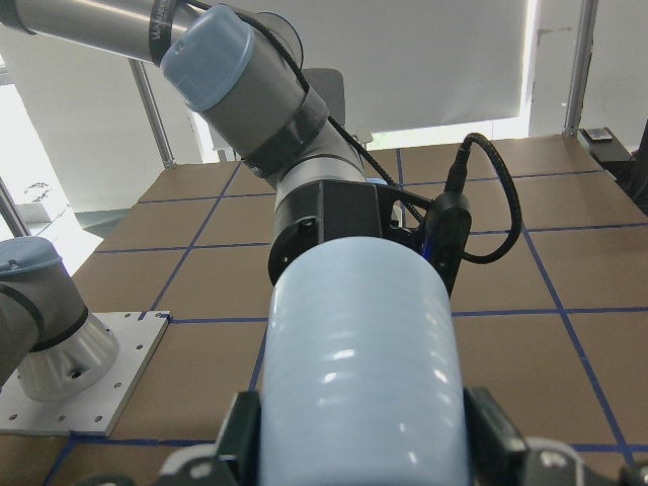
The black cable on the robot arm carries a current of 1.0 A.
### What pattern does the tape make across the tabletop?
a blue grid

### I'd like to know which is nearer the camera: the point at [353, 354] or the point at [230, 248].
I'd say the point at [353, 354].

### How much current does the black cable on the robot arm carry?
1.0 A

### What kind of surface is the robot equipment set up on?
It is on a broad, flat brown work surface.

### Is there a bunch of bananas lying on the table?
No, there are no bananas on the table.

